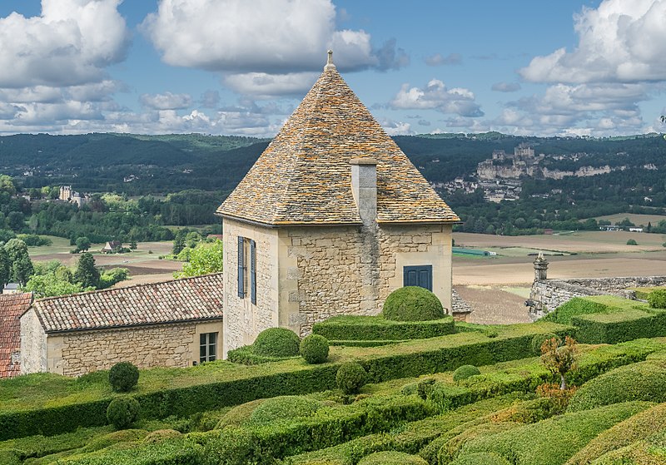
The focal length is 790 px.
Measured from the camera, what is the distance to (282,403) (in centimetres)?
1551

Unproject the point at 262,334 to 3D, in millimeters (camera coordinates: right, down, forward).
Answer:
(-2067, 3009, 23125)

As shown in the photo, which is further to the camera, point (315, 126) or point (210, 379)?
point (315, 126)

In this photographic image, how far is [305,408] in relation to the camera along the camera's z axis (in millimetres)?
15461

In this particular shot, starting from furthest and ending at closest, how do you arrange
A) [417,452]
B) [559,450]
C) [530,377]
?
[530,377] → [417,452] → [559,450]

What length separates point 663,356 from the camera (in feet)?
59.9

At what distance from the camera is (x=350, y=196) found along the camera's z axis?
26.2 m

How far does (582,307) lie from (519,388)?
10.5m

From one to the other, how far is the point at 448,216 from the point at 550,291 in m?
7.33

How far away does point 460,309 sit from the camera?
32.0 m

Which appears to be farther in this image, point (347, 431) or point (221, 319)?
point (221, 319)

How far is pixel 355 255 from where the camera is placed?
26.0 meters

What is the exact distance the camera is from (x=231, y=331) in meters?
29.2

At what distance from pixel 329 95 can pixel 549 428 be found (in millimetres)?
17916

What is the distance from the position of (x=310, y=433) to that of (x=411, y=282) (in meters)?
12.8

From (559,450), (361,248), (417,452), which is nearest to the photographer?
(559,450)

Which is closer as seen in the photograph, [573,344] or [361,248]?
[573,344]

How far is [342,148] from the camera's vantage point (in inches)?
1068

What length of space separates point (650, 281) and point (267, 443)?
2794 centimetres

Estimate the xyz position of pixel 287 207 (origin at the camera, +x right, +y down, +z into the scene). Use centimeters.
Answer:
(-145, -80, 2508)

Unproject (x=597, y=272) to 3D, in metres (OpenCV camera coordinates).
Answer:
(25.32, 3.83, 75.38)

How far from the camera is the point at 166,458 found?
12922mm

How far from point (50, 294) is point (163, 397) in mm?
49492
